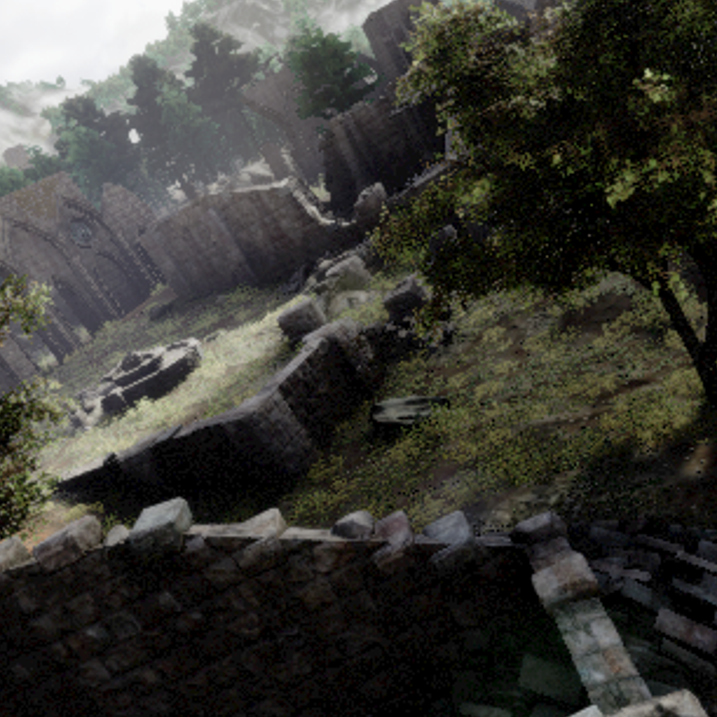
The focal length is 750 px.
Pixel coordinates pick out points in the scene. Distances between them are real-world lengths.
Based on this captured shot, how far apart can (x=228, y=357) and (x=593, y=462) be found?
2137 centimetres

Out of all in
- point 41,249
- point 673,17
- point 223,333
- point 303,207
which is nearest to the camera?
point 673,17

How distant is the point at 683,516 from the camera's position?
13030 millimetres

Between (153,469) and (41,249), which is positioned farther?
(41,249)

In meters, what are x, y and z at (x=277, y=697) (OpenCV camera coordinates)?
(-1.21, 5.15, 11.23)

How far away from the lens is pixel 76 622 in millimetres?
10851

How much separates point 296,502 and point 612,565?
9.91 meters

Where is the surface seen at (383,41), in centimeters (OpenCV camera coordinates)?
(222, -2681, 6486)

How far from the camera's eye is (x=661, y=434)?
1551 centimetres

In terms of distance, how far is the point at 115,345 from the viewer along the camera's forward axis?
144ft

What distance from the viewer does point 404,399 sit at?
2182 centimetres

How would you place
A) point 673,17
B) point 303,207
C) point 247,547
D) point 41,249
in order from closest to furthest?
point 247,547, point 673,17, point 303,207, point 41,249

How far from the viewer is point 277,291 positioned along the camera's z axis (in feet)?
133

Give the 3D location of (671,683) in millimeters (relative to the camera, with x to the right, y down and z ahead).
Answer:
(4311, 4479, 9930)

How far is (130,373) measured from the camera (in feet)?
110

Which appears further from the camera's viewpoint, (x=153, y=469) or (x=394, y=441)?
(x=153, y=469)

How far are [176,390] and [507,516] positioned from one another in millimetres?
20556

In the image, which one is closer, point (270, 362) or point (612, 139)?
point (612, 139)

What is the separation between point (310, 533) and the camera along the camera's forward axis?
11.0 meters

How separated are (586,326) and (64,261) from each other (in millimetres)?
37223

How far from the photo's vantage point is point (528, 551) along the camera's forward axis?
1063cm

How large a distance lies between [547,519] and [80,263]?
44.6 m

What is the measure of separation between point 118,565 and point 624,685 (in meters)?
6.86
